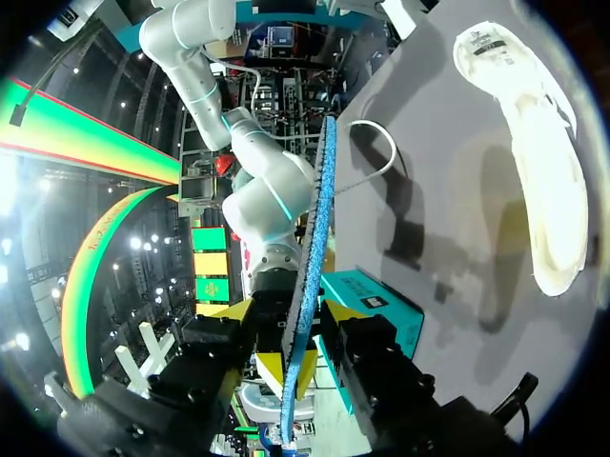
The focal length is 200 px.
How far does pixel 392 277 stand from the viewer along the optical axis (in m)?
0.468

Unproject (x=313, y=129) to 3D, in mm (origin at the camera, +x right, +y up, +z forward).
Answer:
(194, 1293, 2440)

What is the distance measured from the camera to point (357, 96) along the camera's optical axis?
1.826 ft

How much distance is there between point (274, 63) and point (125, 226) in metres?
4.689

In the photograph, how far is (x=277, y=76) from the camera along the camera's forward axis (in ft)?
7.089

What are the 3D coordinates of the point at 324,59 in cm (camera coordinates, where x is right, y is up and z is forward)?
(46.2, 297.5, 261.7)

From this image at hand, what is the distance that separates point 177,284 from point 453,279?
7249 millimetres

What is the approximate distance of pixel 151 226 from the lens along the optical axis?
466.7 cm

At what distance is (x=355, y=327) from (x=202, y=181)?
93.72 inches

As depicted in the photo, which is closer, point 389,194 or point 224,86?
point 389,194

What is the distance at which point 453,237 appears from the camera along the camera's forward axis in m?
0.268

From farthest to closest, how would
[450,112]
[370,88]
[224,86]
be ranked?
[224,86], [370,88], [450,112]

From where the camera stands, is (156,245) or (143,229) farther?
(156,245)

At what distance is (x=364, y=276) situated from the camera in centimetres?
60.0

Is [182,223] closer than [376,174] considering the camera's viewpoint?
No

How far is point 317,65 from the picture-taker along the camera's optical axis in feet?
7.269

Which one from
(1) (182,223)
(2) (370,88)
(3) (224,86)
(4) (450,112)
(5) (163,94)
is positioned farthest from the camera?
(1) (182,223)

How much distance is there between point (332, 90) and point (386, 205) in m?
2.625

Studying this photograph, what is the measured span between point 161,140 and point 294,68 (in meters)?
4.835

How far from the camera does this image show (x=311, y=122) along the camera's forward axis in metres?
2.367

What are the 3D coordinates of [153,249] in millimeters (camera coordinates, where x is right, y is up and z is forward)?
(-4223, -647, 4784)

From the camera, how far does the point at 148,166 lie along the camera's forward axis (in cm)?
370.2

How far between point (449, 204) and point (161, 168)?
5610mm
